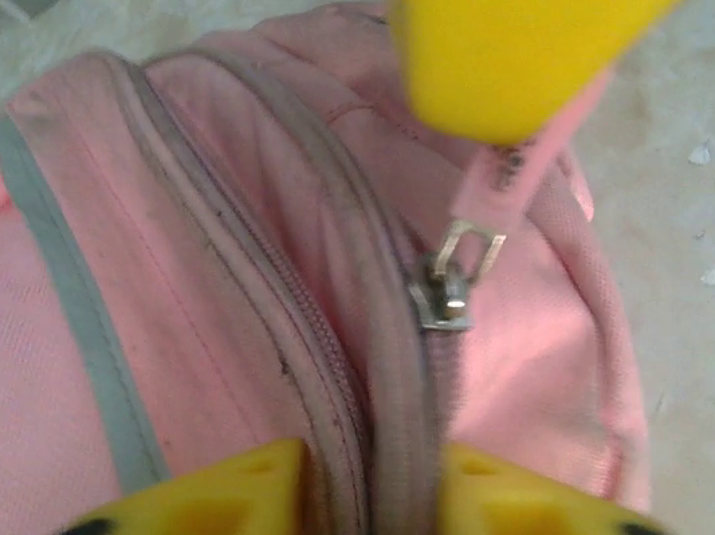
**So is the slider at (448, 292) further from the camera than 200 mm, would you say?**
nope

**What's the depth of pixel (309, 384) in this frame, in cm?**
Pixel (309, 384) sits about 10.0 cm away.

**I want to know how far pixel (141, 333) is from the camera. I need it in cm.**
13.6 cm from the camera.

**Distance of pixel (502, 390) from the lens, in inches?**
Approximately 5.1 in.

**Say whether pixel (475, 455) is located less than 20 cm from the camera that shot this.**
yep

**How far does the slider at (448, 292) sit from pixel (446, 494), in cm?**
Around 3.6 cm.

